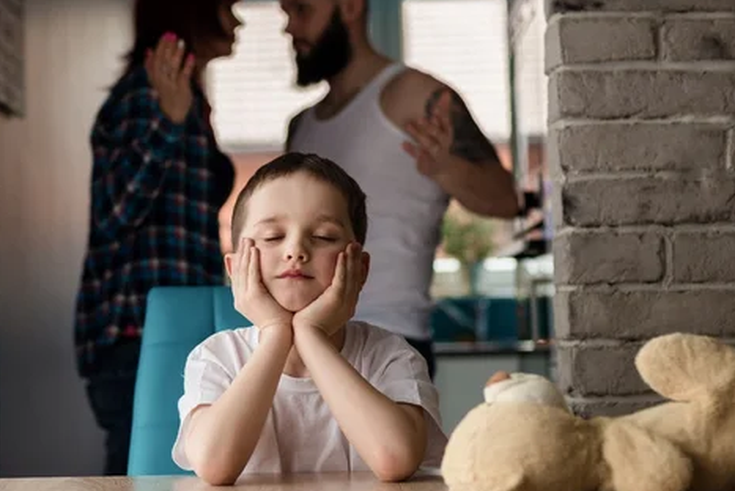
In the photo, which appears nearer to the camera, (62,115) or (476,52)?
(62,115)

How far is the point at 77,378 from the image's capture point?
4118 mm

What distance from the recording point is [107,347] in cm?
324

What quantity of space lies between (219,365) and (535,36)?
1.48 metres

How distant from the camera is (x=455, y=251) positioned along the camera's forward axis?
5507mm

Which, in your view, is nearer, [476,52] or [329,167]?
[329,167]

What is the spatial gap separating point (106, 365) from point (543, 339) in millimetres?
1679

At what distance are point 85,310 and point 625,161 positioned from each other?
6.02ft

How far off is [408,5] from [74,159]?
1.94m

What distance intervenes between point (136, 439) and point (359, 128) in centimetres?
152

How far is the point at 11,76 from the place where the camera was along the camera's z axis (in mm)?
3278

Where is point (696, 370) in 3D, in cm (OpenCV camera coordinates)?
(25, 9, 102)

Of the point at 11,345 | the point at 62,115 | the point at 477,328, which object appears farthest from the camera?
the point at 477,328

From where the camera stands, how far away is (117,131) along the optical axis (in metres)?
3.38

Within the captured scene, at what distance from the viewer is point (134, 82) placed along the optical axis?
3.41 m

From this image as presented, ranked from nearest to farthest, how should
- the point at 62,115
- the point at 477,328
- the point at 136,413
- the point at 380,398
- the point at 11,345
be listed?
the point at 380,398 < the point at 136,413 < the point at 11,345 < the point at 62,115 < the point at 477,328

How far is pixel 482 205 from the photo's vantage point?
3239mm

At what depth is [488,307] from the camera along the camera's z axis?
18.2 ft

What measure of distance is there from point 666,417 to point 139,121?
248cm

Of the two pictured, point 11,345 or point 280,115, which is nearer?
point 11,345

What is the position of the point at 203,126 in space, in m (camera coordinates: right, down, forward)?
(-0.42, -0.30, 3.35)

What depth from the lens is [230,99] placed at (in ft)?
18.4

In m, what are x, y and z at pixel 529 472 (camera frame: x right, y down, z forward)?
(0.12, 0.17, 0.98)
